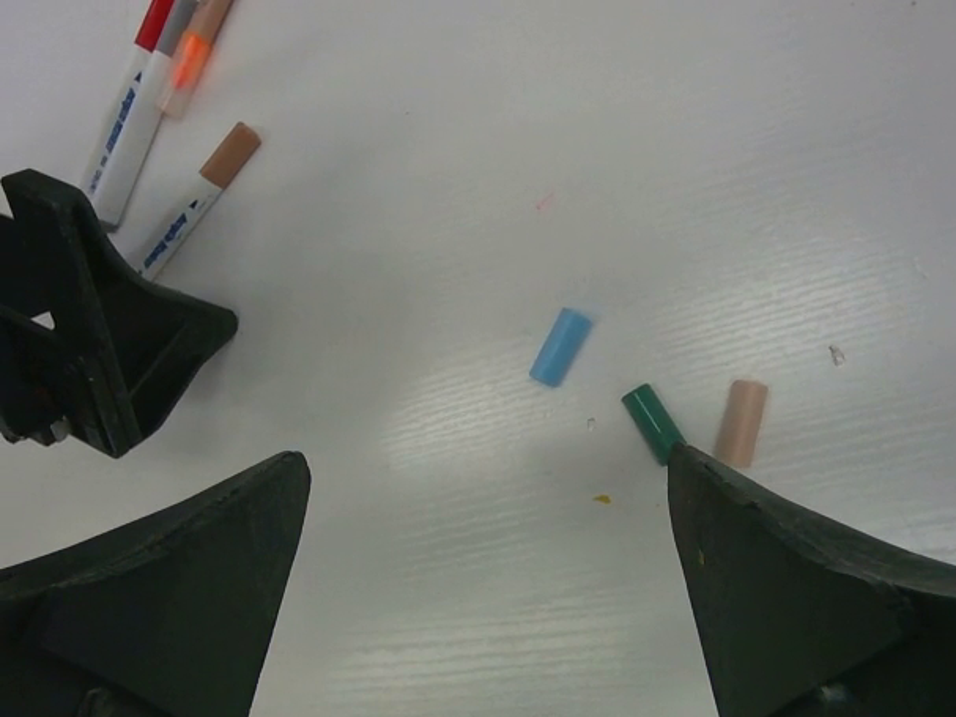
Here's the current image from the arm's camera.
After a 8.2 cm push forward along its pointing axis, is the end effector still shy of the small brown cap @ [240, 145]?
yes

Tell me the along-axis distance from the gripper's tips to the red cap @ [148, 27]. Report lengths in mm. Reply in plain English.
The remaining forward travel before the fingers are even with the red cap @ [148, 27] is 241 mm.

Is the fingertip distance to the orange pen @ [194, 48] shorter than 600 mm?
yes

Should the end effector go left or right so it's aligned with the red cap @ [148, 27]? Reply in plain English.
To center on the red cap @ [148, 27], the arm must translate left.

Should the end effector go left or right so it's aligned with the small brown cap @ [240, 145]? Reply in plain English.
The lateral correction needed for the small brown cap @ [240, 145] is to the left.

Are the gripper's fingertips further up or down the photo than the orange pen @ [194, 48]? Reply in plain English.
In the photo, the gripper's fingertips appear further down.

